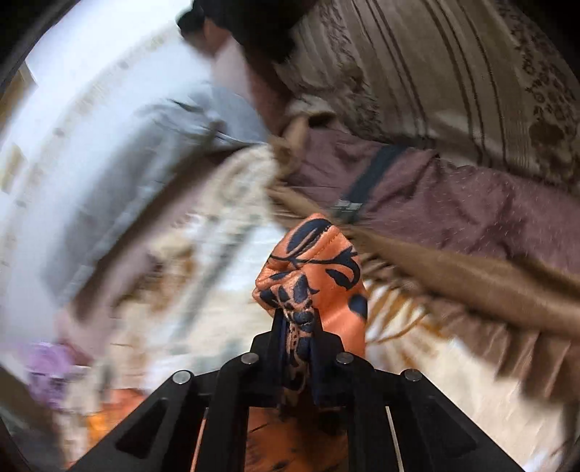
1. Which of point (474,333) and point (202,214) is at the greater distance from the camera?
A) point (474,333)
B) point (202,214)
B
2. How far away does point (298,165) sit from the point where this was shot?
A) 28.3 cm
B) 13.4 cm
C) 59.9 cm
A
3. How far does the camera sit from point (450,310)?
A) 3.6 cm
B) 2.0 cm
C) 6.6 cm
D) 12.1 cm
D
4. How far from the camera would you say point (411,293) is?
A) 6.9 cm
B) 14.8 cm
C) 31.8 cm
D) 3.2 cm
B
